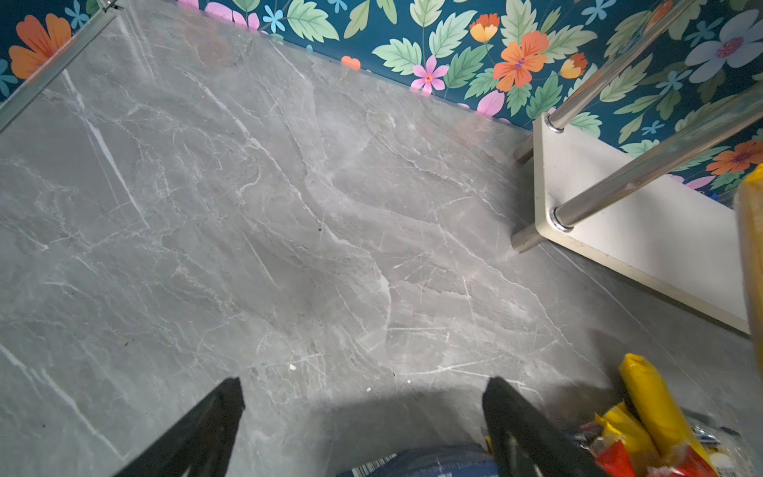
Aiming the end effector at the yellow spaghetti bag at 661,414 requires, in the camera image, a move down.
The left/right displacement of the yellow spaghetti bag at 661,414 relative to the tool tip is 11 inches right.
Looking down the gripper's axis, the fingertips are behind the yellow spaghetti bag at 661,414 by 4 inches.
